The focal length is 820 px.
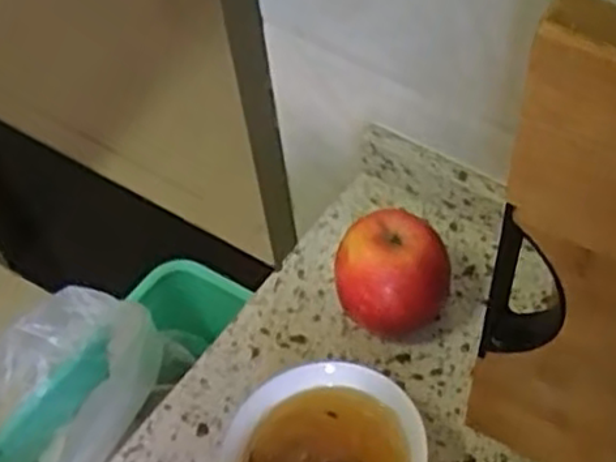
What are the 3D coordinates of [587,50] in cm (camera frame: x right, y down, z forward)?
(8.4, -5.5, 23.8)

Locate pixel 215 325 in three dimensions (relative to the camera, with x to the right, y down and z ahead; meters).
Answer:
(-0.070, 0.077, 0.689)

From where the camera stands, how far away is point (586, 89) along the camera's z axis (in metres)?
0.246

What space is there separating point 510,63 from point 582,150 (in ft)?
0.812

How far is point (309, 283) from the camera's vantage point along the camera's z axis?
1.954 ft

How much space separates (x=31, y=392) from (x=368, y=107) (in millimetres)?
309

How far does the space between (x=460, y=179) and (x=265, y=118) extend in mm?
195

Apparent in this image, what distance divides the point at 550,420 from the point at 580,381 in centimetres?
5.0

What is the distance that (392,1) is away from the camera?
1.724 feet

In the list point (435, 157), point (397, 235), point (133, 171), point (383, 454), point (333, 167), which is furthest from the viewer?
point (133, 171)

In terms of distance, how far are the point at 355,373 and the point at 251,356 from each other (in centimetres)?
9.3

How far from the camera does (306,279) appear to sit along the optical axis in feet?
1.961

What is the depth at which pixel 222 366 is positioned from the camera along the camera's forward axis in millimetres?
564

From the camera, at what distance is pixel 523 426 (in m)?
0.431

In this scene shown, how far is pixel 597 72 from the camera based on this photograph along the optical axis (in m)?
0.240

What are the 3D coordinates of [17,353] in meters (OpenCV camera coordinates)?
(-0.193, 0.085, 0.617)

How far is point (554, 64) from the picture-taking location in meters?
0.248

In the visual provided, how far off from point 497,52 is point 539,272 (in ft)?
0.554

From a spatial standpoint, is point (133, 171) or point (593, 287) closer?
point (593, 287)

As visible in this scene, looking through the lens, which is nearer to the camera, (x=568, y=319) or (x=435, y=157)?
(x=568, y=319)

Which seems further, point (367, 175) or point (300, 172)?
point (300, 172)

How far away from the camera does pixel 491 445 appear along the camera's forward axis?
0.512 m

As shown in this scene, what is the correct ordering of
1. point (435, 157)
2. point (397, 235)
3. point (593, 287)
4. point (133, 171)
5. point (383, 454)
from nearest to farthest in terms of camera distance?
point (593, 287)
point (383, 454)
point (397, 235)
point (435, 157)
point (133, 171)
